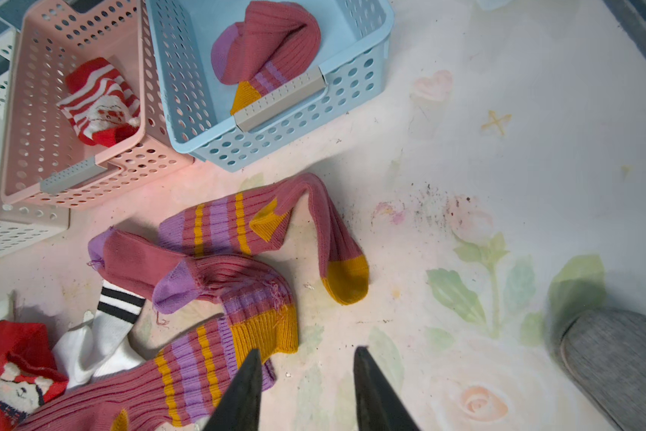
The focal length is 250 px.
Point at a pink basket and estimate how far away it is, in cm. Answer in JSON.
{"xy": [107, 31], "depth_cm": 42.0}
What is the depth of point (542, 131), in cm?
22.9
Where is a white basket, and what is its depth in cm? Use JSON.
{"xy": [14, 228], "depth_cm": 32.8}
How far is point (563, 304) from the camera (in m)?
0.20
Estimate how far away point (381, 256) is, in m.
0.24
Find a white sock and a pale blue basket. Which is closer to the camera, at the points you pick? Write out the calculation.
White sock: pixel (87, 346), depth: about 29.1 cm
Pale blue basket: pixel (193, 6), depth: about 38.5 cm
Compare the depths: 29.1 < 38.5
Answer: white sock
